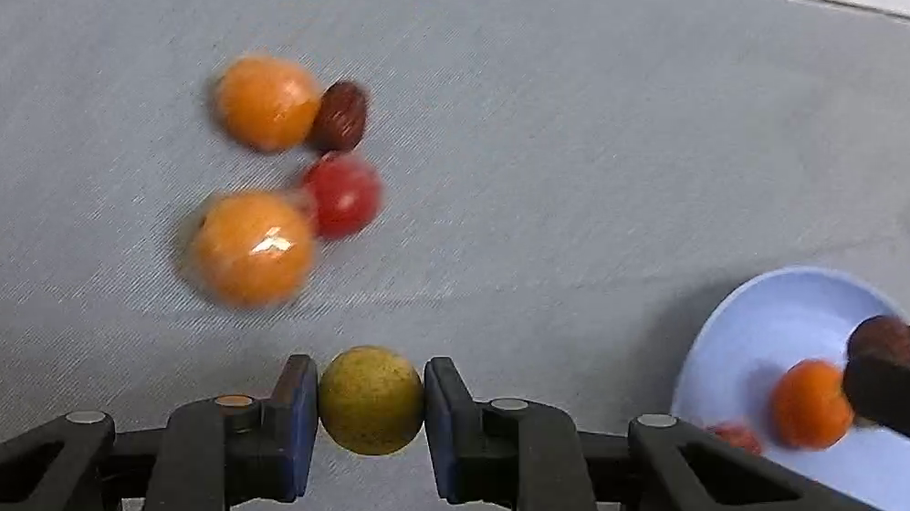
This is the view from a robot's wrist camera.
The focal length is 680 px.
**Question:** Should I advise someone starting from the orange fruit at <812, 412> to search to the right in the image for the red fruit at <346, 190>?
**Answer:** no

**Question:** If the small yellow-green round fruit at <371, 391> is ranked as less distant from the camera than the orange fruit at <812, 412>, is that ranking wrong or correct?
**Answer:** correct

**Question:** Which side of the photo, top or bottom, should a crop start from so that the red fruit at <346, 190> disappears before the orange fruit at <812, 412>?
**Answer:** top

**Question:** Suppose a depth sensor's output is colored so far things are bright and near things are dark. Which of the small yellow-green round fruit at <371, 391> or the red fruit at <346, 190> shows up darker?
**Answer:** the small yellow-green round fruit

